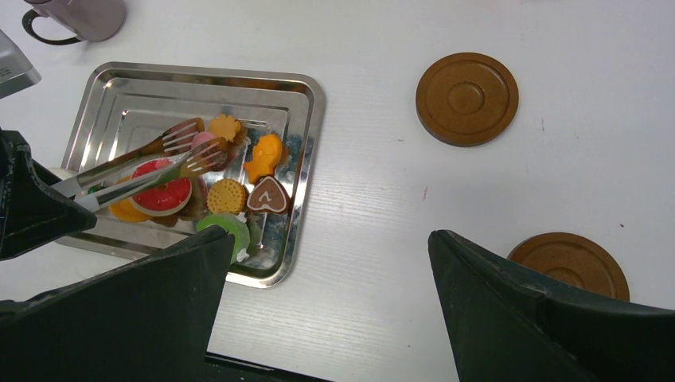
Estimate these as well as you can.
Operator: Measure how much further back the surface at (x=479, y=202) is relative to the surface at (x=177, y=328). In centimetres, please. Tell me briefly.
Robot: 26.7 centimeters farther.
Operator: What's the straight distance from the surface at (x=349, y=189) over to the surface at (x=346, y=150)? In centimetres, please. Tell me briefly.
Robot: ~4.7 centimeters
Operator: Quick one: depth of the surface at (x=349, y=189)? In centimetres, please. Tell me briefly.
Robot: 39.6 centimeters, roughly.
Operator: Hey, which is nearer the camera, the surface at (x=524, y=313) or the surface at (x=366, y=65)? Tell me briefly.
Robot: The surface at (x=524, y=313), by the look of it.
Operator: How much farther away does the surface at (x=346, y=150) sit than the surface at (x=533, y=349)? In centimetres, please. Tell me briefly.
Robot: Looks like 33.2 centimeters.
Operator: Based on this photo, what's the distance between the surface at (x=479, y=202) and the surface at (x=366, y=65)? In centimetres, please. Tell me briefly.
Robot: 21.0 centimeters or so.
